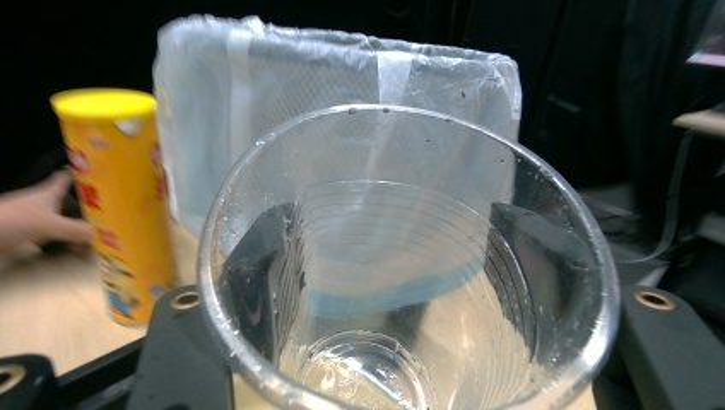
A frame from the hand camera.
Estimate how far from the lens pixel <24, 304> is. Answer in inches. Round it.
about 15 in

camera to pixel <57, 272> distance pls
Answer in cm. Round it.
about 42 cm

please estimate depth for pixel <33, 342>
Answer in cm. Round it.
about 33 cm

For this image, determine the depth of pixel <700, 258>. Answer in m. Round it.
about 1.04 m

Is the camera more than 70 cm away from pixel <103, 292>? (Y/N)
N

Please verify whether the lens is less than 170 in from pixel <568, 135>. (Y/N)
Y

